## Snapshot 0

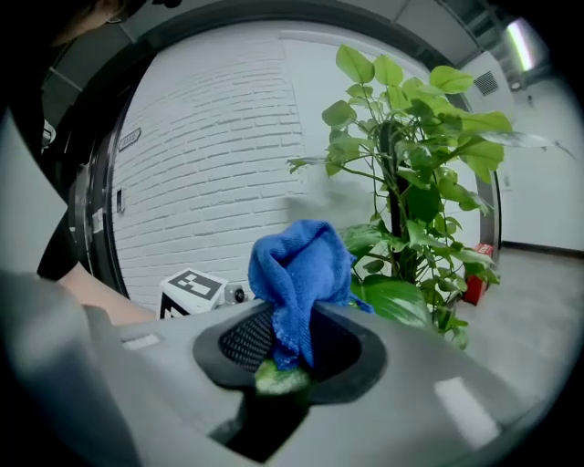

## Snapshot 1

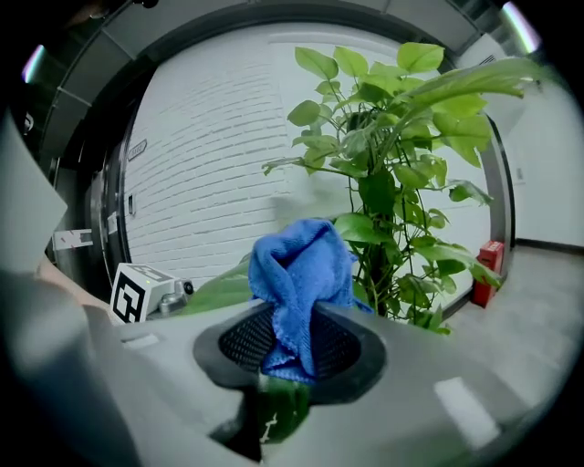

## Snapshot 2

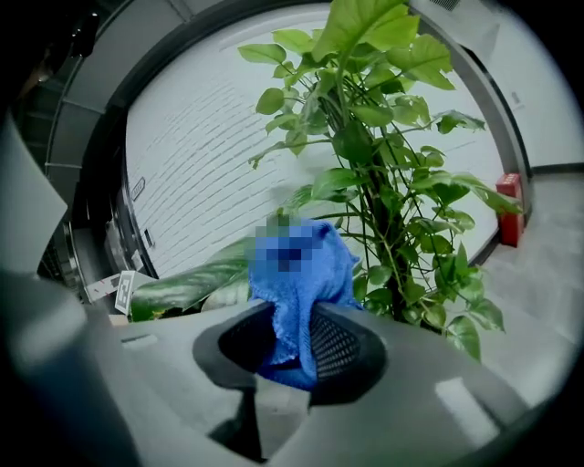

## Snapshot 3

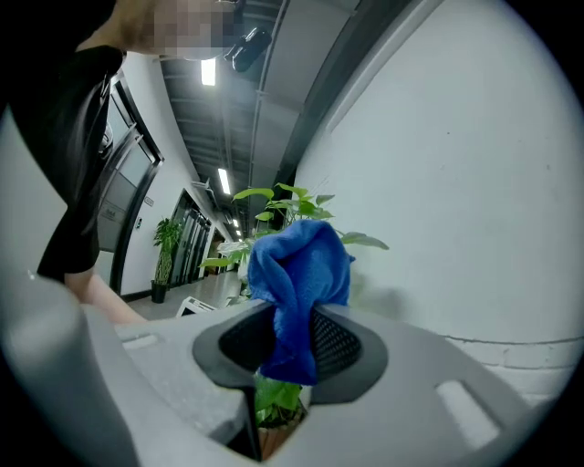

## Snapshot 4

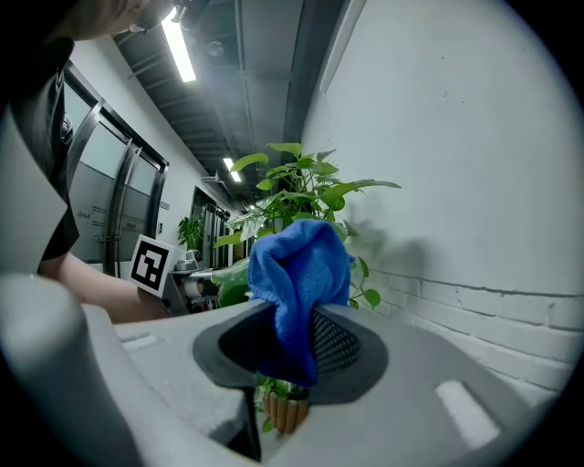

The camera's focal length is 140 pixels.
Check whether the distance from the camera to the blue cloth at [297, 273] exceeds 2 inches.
Yes.
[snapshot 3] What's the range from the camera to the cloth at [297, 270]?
Approx. 3.8 inches.
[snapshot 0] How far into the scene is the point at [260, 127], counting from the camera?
Approx. 23.3 inches.
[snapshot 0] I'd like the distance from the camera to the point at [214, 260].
Approx. 24.6 inches.
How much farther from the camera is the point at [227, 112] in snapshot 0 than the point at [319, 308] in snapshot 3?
19.0 inches.
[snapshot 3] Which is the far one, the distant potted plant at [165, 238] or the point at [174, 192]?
The point at [174, 192].
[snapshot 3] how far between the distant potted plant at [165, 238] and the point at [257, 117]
Approx. 101.7 inches.
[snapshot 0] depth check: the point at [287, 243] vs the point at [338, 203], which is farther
The point at [338, 203].
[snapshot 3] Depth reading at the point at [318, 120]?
Approx. 71.4 inches.
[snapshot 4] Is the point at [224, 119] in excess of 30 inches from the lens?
Yes.
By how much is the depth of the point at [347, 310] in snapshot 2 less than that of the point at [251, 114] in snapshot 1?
21.8 inches.
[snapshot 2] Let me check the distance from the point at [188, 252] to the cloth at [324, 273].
Approx. 40.4 inches.
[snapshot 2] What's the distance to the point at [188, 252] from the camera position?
Approx. 31.6 inches.
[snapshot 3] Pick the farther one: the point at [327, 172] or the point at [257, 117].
The point at [257, 117].
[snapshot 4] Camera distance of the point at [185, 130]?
Approx. 78.9 inches.
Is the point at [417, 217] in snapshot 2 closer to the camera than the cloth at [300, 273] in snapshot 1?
No.
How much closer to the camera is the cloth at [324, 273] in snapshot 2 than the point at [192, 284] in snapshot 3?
146.7 inches.
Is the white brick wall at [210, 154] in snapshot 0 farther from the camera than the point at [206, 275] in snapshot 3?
No.
